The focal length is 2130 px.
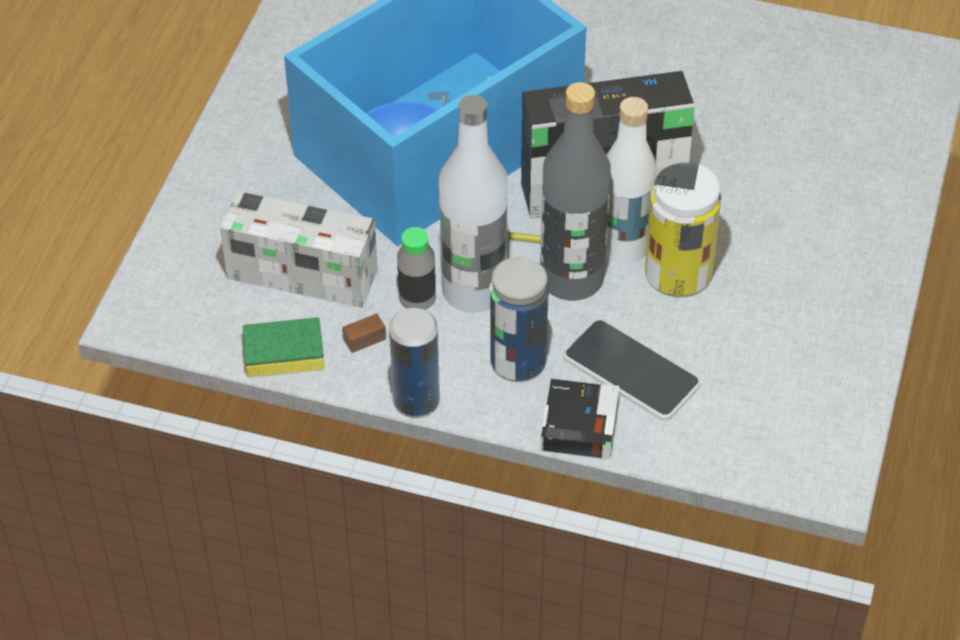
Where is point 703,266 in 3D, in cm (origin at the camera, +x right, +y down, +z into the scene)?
(25.7, -6.2, 245.2)

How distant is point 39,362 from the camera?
11.134 feet

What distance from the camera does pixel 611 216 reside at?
2464 mm

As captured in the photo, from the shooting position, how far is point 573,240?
7.878 ft

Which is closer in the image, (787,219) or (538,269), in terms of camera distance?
(538,269)

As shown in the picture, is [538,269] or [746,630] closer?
[746,630]

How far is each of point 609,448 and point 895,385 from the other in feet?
1.127

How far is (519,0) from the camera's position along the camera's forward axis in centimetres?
259.6

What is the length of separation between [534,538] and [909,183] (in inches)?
38.01

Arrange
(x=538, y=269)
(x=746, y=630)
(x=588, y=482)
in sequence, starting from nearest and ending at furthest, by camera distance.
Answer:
(x=746, y=630)
(x=538, y=269)
(x=588, y=482)

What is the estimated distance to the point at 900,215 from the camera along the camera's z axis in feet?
8.422

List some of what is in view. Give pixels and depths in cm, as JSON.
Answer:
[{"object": "box", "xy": [300, 248], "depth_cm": 242.4}, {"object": "can", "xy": [414, 362], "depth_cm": 229.6}]

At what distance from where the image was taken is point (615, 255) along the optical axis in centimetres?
251.0

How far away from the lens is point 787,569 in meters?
1.790

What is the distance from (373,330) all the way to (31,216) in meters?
1.344

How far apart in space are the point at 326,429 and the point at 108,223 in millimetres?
579

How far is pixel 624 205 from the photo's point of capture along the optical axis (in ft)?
8.007

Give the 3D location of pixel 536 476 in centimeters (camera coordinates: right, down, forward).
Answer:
(8.6, 23.9, 325.0)
